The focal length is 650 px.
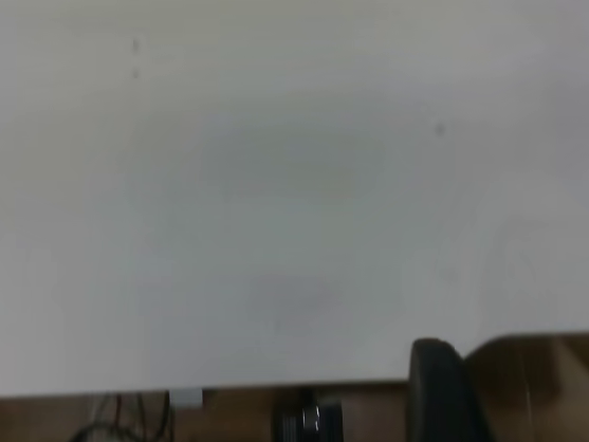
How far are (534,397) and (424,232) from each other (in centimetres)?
70.5

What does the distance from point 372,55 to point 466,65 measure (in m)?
0.063

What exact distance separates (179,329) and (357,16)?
9.44 inches

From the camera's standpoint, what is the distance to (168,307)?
1.299 feet

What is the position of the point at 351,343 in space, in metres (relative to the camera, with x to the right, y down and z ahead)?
(0.035, 0.074, 0.391)

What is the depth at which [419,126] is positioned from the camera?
0.427 meters

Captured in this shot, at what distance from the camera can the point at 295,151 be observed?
0.422 metres

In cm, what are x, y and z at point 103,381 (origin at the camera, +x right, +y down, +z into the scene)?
(-11.3, 9.5, 38.4)

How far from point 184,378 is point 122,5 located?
0.829 feet

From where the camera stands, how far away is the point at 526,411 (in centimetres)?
99.3

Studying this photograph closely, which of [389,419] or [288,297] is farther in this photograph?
[389,419]

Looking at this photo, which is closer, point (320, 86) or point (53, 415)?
point (320, 86)

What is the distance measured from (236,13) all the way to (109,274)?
195 millimetres

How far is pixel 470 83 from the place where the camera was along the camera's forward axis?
434mm

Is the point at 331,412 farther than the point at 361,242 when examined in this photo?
Yes

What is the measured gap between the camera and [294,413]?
96.6 centimetres

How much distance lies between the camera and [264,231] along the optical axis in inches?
16.09

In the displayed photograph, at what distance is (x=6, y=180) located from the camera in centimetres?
41.6

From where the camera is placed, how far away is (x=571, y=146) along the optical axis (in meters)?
0.424

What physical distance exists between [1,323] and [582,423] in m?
0.890

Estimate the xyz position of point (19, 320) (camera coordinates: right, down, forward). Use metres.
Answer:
(-0.166, 0.061, 0.393)
